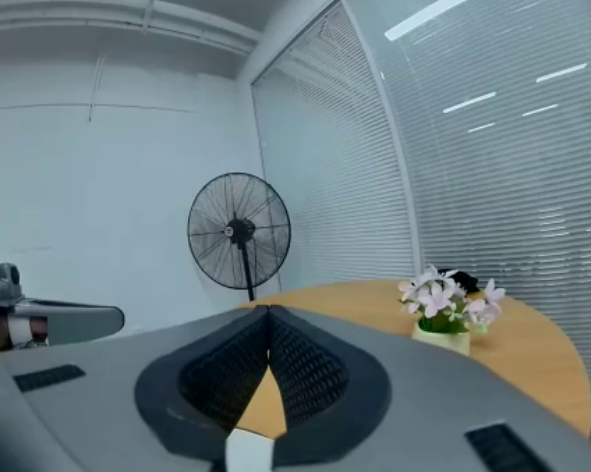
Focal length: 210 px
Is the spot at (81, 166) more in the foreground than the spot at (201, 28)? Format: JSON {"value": true}
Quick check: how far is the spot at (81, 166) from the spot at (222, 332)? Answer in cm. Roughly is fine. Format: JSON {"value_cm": 178}
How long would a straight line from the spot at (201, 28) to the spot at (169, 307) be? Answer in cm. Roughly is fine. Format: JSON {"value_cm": 231}
